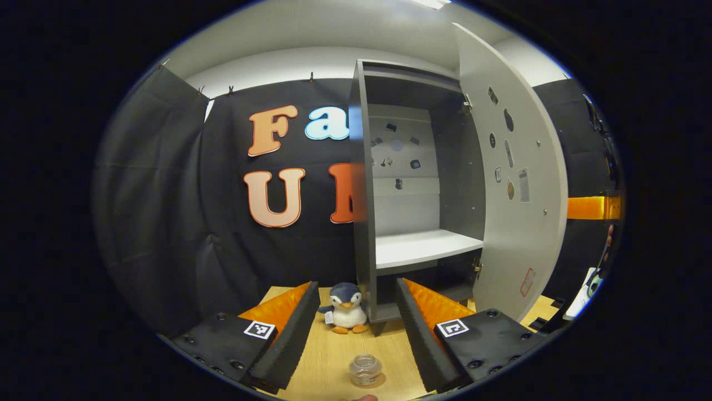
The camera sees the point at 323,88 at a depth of 839mm.
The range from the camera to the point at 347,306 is 441mm.
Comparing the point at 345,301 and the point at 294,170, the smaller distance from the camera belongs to the point at 345,301.
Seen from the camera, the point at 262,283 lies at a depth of 822mm.
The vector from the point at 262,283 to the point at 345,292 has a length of 663mm.
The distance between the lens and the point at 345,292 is 457mm.
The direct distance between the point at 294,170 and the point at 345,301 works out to 655mm.
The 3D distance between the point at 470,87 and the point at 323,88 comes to 816mm.
